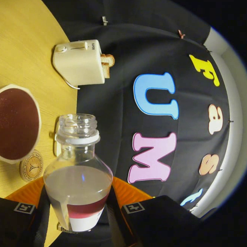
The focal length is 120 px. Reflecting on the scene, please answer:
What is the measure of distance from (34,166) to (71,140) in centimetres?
23.1

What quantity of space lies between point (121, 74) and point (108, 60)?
32.1 centimetres

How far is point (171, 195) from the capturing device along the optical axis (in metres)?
0.759

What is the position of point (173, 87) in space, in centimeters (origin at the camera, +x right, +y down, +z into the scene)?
(36.2, -27.1, 76.8)

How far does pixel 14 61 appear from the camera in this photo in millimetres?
145

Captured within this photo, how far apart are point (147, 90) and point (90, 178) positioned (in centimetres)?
73.6

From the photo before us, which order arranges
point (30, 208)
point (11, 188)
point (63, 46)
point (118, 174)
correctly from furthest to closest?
point (118, 174) → point (63, 46) → point (11, 188) → point (30, 208)

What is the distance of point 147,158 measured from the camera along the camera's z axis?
28.65 inches

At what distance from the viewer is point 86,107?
689 millimetres

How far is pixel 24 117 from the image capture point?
0.104 m

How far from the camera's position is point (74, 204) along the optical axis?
0.236 ft

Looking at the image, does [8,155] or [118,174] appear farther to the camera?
[118,174]

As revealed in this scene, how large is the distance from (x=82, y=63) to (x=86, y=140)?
0.336 meters

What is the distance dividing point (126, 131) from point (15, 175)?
60.8cm

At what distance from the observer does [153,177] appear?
2.405 feet

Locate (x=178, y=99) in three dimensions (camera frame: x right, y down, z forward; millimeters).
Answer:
(386, -179, 768)

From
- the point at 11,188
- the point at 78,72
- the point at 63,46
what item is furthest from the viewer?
the point at 78,72

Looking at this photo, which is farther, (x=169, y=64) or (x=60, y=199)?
(x=169, y=64)

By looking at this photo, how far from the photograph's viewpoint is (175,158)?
2.479 feet

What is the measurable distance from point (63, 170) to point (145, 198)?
7.3cm

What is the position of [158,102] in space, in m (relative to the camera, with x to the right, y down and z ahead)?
(0.228, -0.144, 0.746)

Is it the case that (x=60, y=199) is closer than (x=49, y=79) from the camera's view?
Yes

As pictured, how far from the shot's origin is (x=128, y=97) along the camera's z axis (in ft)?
2.373
